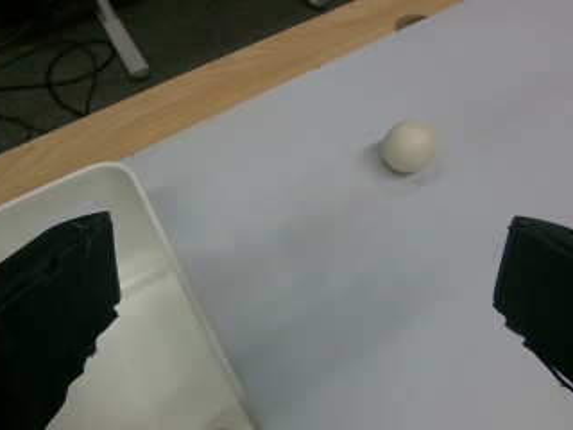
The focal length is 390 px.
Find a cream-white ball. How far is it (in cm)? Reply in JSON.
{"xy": [409, 144], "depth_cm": 28.9}
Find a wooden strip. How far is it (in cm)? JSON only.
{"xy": [110, 135], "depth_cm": 38.8}
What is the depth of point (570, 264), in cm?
6.7
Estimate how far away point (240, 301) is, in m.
0.27
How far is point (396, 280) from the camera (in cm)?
27.0
